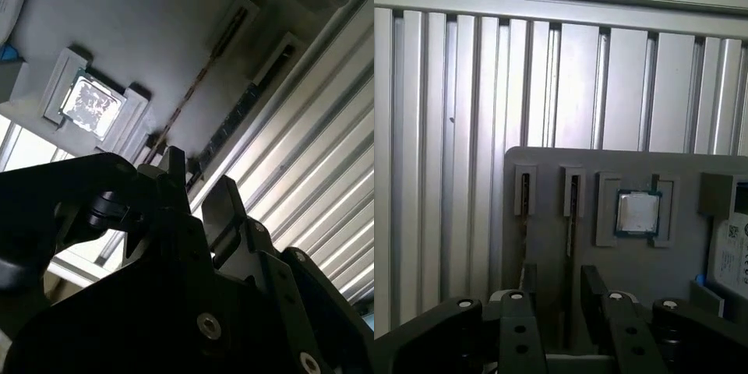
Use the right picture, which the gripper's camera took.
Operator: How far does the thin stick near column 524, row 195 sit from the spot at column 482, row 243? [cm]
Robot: About 6.0 centimetres.
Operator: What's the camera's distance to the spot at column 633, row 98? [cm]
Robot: Looks like 25.3 centimetres.
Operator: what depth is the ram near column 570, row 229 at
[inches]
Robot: Estimated at 9.5 inches.
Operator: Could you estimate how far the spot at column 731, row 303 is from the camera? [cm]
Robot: 23.6 centimetres, roughly.
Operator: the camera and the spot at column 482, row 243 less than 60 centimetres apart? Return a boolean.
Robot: true
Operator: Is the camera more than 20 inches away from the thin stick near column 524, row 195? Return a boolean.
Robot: false
